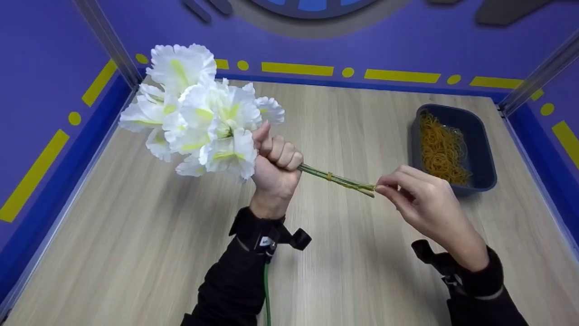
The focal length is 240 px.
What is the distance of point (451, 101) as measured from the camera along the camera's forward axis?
74.3cm

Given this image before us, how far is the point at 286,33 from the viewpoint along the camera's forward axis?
2.108ft

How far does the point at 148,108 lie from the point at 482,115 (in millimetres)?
863

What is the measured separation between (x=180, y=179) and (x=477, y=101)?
89.3cm

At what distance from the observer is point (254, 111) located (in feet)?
1.090

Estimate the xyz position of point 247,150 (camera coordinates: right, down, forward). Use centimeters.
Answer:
(-5.0, -1.1, 31.1)

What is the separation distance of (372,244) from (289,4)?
589mm

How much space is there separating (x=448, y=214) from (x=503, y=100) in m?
0.692

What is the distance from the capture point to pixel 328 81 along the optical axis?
75.0 cm

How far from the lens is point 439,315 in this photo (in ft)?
1.466

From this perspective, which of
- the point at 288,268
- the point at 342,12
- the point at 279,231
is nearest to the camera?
the point at 279,231

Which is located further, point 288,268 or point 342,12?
point 342,12

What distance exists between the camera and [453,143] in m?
0.641

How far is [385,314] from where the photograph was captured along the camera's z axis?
1.460 feet

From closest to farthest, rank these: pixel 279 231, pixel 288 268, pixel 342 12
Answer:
pixel 279 231 < pixel 288 268 < pixel 342 12

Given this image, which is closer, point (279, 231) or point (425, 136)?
point (279, 231)

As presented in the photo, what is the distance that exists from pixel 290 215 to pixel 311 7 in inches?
19.65

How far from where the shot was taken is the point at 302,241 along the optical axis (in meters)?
0.375

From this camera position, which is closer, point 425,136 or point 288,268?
point 288,268

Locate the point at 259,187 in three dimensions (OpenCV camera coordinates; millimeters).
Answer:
(-39, 41, 349)

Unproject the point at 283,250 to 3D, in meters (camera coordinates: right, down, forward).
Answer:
(-0.006, 0.194, 0.504)

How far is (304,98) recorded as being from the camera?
2.432ft

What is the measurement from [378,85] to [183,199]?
0.648 m
